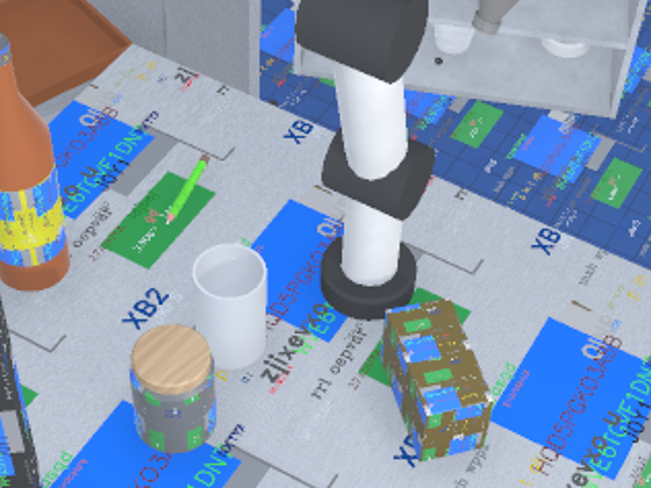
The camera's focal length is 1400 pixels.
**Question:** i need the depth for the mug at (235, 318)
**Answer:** ~4.4 feet

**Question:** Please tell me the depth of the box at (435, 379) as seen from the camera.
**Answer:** ~4.2 feet

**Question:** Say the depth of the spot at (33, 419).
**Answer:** ~4.4 feet

